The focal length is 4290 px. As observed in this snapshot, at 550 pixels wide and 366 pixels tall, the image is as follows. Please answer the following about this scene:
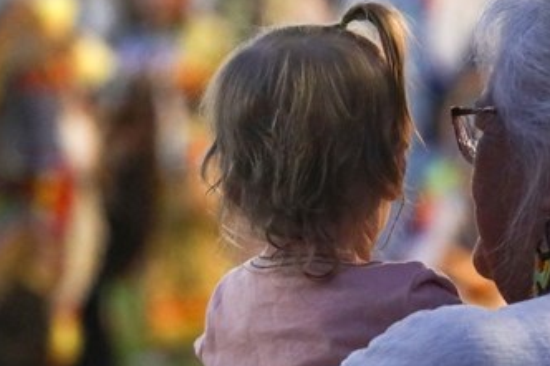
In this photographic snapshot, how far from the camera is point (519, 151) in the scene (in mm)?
3974

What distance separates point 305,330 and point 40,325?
6.46 metres

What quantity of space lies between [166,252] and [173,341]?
54 centimetres

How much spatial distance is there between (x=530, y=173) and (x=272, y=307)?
1.53ft

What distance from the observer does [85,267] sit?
11.4 metres

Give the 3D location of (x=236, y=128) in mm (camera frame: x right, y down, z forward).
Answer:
(-39, -54, 4262)

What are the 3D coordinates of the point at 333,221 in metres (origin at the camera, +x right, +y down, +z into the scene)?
(0.06, 0.04, 4.31)

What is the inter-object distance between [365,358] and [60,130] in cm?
730

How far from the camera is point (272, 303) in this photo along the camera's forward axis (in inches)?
171

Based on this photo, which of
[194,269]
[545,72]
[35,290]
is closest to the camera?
[545,72]

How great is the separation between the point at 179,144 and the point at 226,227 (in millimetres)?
14875

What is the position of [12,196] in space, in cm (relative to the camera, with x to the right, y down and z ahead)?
(-67, 3, 1092)

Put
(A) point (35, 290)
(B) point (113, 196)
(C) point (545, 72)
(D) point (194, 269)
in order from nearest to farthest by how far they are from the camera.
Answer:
(C) point (545, 72) → (A) point (35, 290) → (B) point (113, 196) → (D) point (194, 269)

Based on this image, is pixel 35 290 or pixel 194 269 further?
pixel 194 269

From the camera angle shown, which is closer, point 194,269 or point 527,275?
point 527,275

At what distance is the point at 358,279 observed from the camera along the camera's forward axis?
4306 millimetres

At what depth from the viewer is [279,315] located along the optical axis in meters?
4.32

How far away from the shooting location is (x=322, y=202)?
427 cm

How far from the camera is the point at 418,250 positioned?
12337mm

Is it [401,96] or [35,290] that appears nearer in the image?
[401,96]

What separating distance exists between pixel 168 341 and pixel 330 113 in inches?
568

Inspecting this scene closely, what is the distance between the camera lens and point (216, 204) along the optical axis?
4624mm

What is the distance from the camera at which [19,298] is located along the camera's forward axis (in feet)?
35.0
